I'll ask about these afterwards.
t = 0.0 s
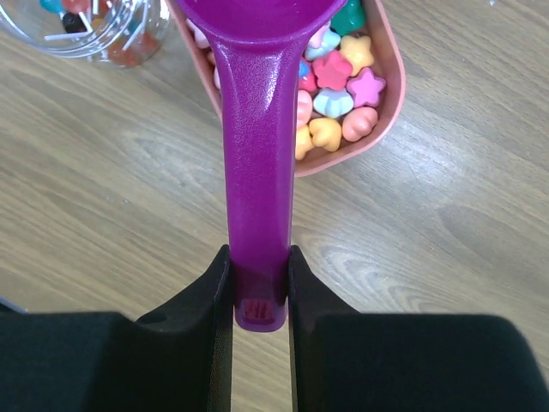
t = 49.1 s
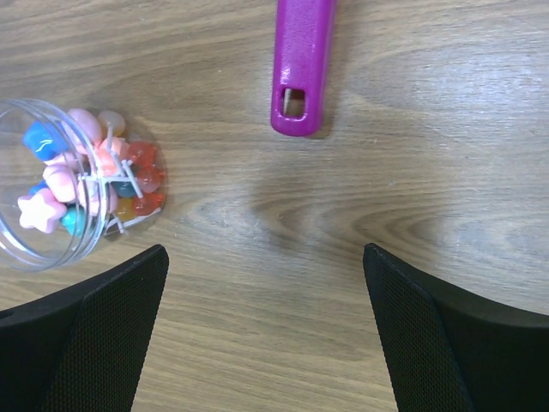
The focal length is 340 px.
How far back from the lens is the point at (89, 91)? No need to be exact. Approx. 206 millimetres
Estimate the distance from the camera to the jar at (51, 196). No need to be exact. Approx. 185 millimetres
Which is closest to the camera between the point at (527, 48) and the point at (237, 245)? The point at (527, 48)
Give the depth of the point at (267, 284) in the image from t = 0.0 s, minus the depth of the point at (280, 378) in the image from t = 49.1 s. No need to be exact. -110 millimetres
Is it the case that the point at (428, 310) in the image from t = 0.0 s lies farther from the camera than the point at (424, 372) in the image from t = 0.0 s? Yes
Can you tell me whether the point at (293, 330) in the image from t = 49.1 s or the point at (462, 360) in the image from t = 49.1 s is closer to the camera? The point at (462, 360) in the image from t = 49.1 s
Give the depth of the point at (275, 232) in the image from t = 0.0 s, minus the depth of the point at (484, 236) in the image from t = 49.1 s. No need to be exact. -41 millimetres
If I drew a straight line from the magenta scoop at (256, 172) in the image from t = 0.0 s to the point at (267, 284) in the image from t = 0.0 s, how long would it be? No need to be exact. Approx. 34 millimetres
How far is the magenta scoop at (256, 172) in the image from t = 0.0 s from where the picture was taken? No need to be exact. Approx. 105 millimetres
